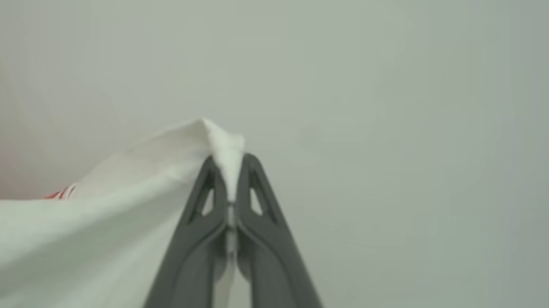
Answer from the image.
Input: Range to the wall at pixel 512,59? (Unit: centimeters) Return JSON.
Output: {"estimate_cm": 30.9}
Input: Is pixel 390,137 in excess of 74 centimetres from the lens? Return JSON.
Output: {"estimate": false}
Input: How far do you reckon the wall at pixel 512,59 is from pixel 457,73? (Unit: centimeters) Return JSON.
Output: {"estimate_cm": 4.1}
Input: Compute the depth of pixel 421,130 in camera coordinates. (Unit: centimeters) Return JSON.
Output: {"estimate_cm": 32.2}
Input: How far away does pixel 491,168 sit from the point where this was shot? (Unit: centimeters) Return JSON.
Output: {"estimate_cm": 33.0}
Input: Please verify whether the lens is less than 64 centimetres from pixel 396,68. Return JSON.
Output: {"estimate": true}
